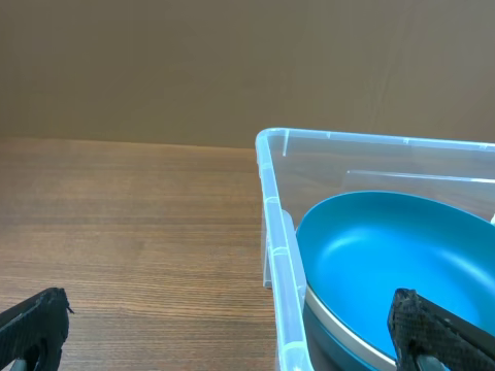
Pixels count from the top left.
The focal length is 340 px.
To reach the light blue bowl at x=387, y=241, the hand has to go right.
